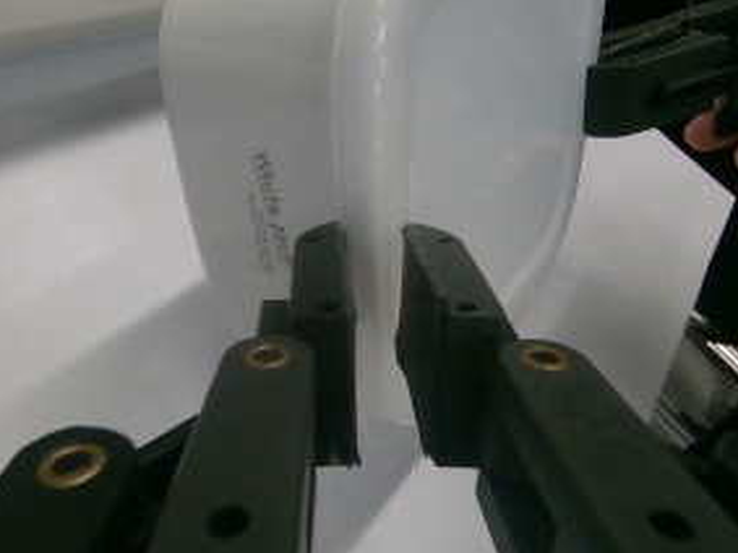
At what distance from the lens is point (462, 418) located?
8.7cm

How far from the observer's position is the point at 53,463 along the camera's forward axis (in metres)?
0.058

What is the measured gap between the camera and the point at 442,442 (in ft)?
0.292

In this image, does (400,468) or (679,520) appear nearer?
(679,520)

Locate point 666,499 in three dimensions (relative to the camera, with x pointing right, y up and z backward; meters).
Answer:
(0.028, -0.021, -0.053)

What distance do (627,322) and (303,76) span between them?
275 mm

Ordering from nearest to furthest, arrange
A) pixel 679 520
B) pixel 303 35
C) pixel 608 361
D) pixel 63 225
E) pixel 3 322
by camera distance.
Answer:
pixel 679 520, pixel 303 35, pixel 3 322, pixel 63 225, pixel 608 361

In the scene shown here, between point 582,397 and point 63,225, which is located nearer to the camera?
point 582,397

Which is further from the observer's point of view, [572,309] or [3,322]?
[572,309]

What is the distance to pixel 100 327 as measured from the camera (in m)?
0.179

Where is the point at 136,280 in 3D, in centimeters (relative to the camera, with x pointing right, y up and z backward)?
(-8.2, -0.1, -19.5)

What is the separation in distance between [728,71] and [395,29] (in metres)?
0.129

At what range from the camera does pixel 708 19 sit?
19.7 centimetres

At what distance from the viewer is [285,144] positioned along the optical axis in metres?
0.121

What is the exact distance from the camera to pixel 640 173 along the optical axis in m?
0.442

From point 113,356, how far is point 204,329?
0.105 feet

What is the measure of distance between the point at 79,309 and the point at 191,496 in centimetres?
14.9

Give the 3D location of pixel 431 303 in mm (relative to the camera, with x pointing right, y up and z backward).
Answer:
(10, -4, -89)

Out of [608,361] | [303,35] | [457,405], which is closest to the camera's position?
[457,405]

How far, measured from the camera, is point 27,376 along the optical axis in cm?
16.1

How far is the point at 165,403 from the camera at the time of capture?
176 mm

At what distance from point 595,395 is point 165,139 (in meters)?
0.214

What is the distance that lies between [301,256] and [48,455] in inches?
2.02
